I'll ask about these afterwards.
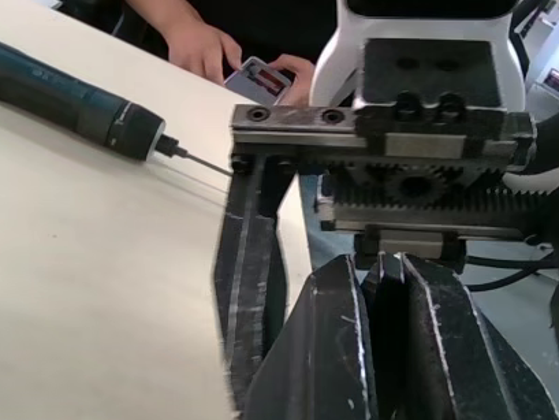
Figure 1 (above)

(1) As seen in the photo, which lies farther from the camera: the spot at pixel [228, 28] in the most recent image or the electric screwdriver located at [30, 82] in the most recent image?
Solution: The spot at pixel [228, 28] in the most recent image.
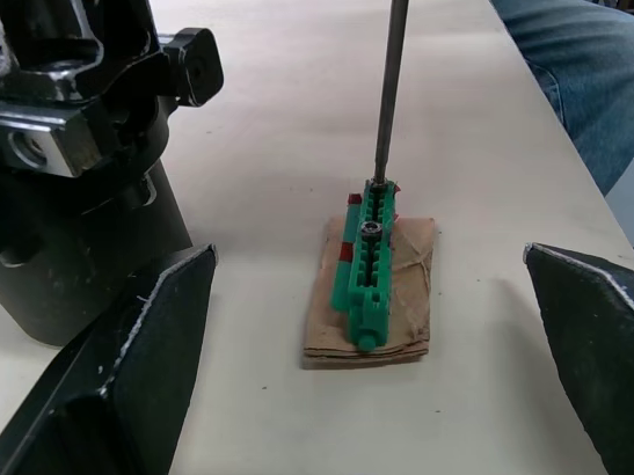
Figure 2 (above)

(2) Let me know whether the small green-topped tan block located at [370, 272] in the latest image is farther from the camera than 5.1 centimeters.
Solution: Yes.
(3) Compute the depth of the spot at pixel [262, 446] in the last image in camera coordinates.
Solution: 8.6 centimeters.
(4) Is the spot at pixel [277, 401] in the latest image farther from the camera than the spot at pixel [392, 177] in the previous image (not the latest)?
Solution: No.
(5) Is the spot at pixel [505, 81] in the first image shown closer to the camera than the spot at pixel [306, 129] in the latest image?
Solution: Yes.
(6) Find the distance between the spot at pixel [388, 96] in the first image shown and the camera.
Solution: 11.7 centimeters.
